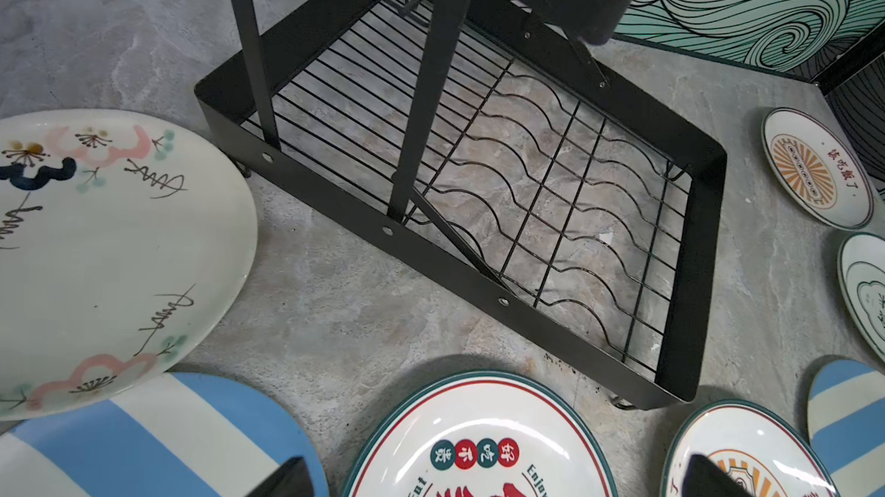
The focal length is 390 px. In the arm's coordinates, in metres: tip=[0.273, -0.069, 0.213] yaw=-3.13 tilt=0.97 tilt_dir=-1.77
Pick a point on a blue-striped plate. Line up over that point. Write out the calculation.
Blue-striped plate: at (99, 488)
Going straight down, the gripper lands at: (410, 466)
Error right in the image: about -0.172 m
Error up in the image: about -0.008 m
Image right, in the arm's axes = (cos(yaw), sin(yaw)) = (cos(-3.13), sin(-3.13)) = (-1.000, -0.012)
Image up, in the arm's axes = (-sin(yaw), cos(yaw)) = (0.012, -1.000)
Move = error right * image right + error up * image up = -0.172 * (-1.000, -0.012) + (-0.008) * (0.012, -1.000) = (0.172, 0.010) m
Goal = tip + move = (0.273, -0.069) + (0.172, 0.010) = (0.445, -0.059) m
Length of the move = sqrt(0.172^2 + 0.010^2) = 0.172 m
Lined up before moving (within 0.02 m)? 0.172 >= 0.02, so no
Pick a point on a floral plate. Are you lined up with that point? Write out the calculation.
Floral plate: at (106, 214)
Going straight down, the gripper lands at: (410, 466)
Error right in the image: about -0.222 m
Error up in the image: about 0.149 m
Image right, in the arm's axes = (cos(yaw), sin(yaw)) = (cos(-3.13), sin(-3.13)) = (-1.000, -0.012)
Image up, in the arm's axes = (-sin(yaw), cos(yaw)) = (0.012, -1.000)
Move = error right * image right + error up * image up = -0.222 * (-1.000, -0.012) + 0.149 * (0.012, -1.000) = (0.224, -0.146) m
Goal = tip + move = (0.273, -0.069) + (0.224, -0.146) = (0.497, -0.215) m
Length of the move = sqrt(0.224^2 + (-0.146)^2) = 0.267 m
Lined up (within 0.02 m)? 0.267 >= 0.02, so no
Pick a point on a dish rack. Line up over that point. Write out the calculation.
Dish rack: at (586, 235)
Going straight down, the gripper lands at: (410, 466)
Error right in the image: about 0.158 m
Error up in the image: about 0.191 m
Image right, in the arm's axes = (cos(yaw), sin(yaw)) = (cos(-3.13), sin(-3.13)) = (-1.000, -0.012)
Image up, in the arm's axes = (-sin(yaw), cos(yaw)) = (0.012, -1.000)
Move = error right * image right + error up * image up = 0.158 * (-1.000, -0.012) + 0.191 * (0.012, -1.000) = (-0.156, -0.193) m
Goal = tip + move = (0.273, -0.069) + (-0.156, -0.193) = (0.117, -0.262) m
Length of the move = sqrt((-0.156)^2 + (-0.193)^2) = 0.248 m
Lined up before moving (within 0.02 m)? 0.248 >= 0.02, so no
